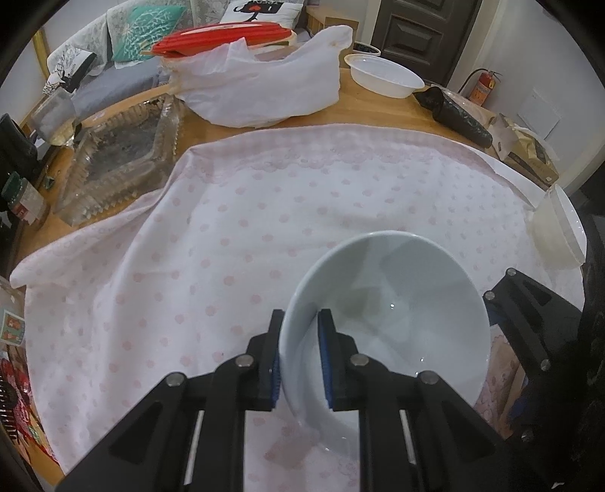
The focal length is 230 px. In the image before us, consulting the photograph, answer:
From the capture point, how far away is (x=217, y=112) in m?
0.187

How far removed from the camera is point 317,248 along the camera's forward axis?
17.3 cm

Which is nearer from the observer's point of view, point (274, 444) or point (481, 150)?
point (274, 444)

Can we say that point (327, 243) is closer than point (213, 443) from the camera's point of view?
No

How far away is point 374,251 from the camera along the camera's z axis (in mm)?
122

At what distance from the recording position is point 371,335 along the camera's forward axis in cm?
14.5

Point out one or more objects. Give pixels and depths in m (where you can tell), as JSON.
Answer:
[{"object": "pale blue-white glazed ceramic bowl", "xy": [390, 322], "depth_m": 0.145}, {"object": "clear ribbed plastic tray", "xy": [121, 155]}, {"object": "white plastic bag", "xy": [265, 87], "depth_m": 0.168}, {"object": "round wooden table", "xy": [378, 102], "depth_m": 0.278}, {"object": "white plastic bowl", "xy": [386, 78]}]

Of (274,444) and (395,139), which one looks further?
(395,139)

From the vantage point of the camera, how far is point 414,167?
8.69 inches

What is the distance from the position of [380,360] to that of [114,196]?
26.5 centimetres

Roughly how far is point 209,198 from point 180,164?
0.046 meters

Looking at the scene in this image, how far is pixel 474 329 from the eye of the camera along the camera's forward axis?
10.3 cm

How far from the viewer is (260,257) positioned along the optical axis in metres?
0.167

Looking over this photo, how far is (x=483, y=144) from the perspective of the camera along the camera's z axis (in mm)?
267

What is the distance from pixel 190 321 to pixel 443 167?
1.001 feet

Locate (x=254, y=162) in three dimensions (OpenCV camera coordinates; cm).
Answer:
(-4.4, -8.8, 20.2)

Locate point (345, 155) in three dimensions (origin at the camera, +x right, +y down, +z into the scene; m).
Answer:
(0.044, -0.103, 0.216)

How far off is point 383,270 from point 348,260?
0.091 ft
